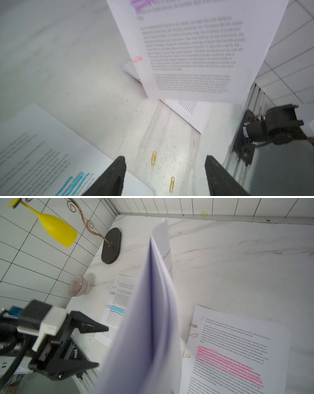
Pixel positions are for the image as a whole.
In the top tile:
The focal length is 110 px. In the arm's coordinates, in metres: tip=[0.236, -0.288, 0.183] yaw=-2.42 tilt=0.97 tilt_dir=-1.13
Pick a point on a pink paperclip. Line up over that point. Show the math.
Pink paperclip: at (136, 59)
Going straight down, the gripper lands at: (132, 156)
Error right in the image ≈ -0.025 m (measured parallel to the ground, though from here the point appears right of the landing spot)
Error up in the image ≈ 0.150 m
Image right, in the arm's axes = (cos(yaw), sin(yaw)) = (cos(-2.42), sin(-2.42)) = (-0.751, -0.661)
Image up, in the arm's axes = (-sin(yaw), cos(yaw)) = (0.661, -0.751)
Move = error right × image right + error up × image up = -0.025 × (-0.751, -0.661) + 0.150 × (0.661, -0.751) = (0.118, -0.096) m
New position = tip + move = (0.236, -0.288) + (0.118, -0.096) = (0.354, -0.384) m
Distance to move = √(0.118² + (-0.096)²) = 0.152 m
Lined up before the move (within 0.02 m)? 0.152 ≥ 0.02, so no
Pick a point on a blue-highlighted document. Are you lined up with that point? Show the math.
Blue-highlighted document: at (42, 152)
Going straight down, the gripper lands at: (132, 156)
Error right in the image ≈ -0.154 m
Error up in the image ≈ 0.008 m
Image right, in the arm's axes = (cos(yaw), sin(yaw)) = (cos(-2.42), sin(-2.42)) = (-0.751, -0.661)
Image up, in the arm's axes = (-sin(yaw), cos(yaw)) = (0.661, -0.751)
Move = error right × image right + error up × image up = -0.154 × (-0.751, -0.661) + 0.008 × (0.661, -0.751) = (0.121, 0.096) m
New position = tip + move = (0.236, -0.288) + (0.121, 0.096) = (0.357, -0.192) m
Distance to move = √(0.121² + 0.096²) = 0.154 m
Lined up (within 0.02 m)? 0.154 ≥ 0.02, so no
